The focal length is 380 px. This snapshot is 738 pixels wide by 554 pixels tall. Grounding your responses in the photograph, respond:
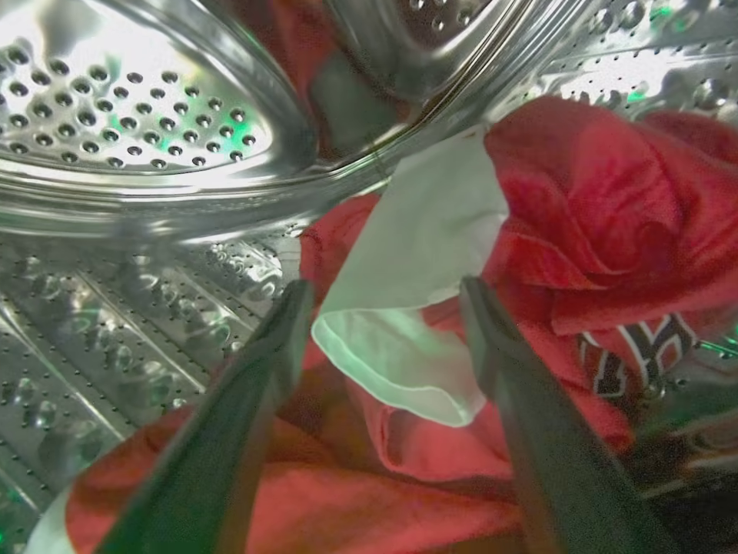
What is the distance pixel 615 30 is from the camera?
0.209 meters

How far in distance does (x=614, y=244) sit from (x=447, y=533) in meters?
0.111

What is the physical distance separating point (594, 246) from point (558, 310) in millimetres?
27

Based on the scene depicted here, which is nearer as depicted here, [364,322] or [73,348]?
[364,322]

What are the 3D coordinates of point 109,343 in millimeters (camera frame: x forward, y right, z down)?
(223, -148, 38)

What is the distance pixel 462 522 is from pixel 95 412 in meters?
0.195

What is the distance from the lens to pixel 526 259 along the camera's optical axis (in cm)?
13.4

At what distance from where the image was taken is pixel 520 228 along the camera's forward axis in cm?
13.3

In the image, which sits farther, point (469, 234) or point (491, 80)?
point (491, 80)

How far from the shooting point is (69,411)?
20.3cm

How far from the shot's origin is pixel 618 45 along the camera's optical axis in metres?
0.210

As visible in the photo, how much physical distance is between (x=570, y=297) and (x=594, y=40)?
19.0 centimetres

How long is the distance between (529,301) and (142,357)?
0.211 metres

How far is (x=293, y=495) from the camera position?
0.123 metres

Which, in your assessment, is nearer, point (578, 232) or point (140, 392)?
point (578, 232)

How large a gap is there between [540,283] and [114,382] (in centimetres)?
22.4

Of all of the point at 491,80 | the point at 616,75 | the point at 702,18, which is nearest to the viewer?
the point at 702,18

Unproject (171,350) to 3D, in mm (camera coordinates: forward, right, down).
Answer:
(229, -116, 43)

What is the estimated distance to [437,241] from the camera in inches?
5.06

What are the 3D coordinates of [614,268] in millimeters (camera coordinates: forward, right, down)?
(130, 88, -3)

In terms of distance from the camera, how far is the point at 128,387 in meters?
0.215

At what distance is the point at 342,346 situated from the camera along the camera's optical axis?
116 millimetres

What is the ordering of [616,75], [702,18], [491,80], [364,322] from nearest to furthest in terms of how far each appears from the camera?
[364,322] < [702,18] < [616,75] < [491,80]
